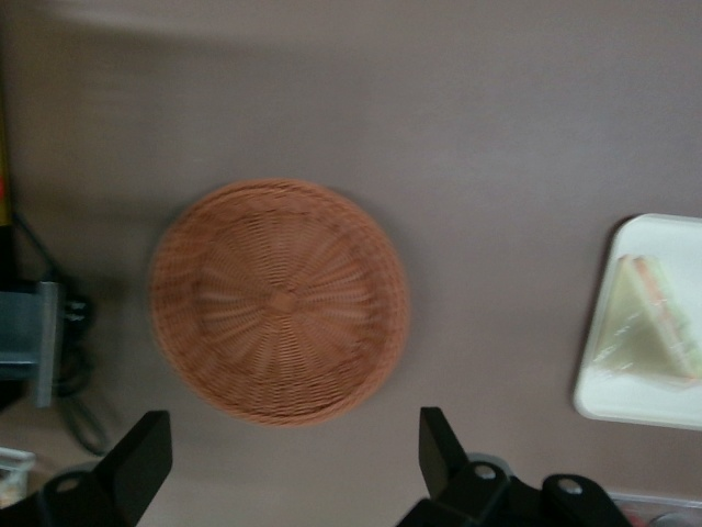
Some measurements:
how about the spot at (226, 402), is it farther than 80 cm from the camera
no
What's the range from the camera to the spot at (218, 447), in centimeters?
58.7
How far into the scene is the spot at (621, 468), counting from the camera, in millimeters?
579
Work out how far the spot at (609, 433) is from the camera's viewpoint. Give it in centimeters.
56.6
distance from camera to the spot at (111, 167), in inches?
19.7
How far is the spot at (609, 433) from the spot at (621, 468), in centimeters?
5.9
